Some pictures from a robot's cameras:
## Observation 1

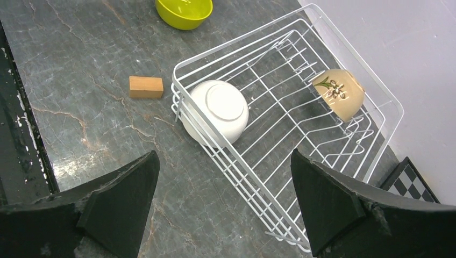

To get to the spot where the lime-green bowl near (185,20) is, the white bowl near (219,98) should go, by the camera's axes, 6.3 cm to the left, 15.3 cm up and 7.6 cm forward.
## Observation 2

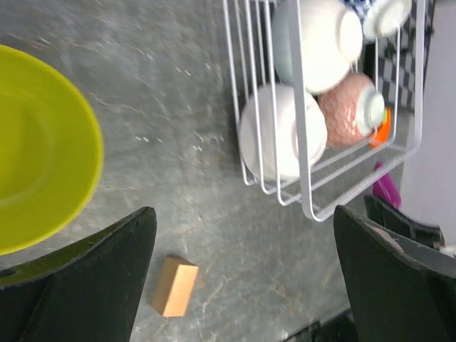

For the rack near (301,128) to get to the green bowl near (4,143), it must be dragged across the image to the left.
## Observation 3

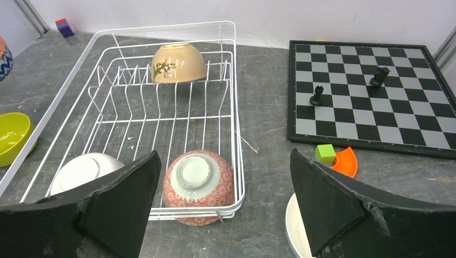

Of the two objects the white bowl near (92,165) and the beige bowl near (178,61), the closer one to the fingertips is the white bowl.
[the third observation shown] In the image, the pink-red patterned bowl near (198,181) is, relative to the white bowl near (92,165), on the right.
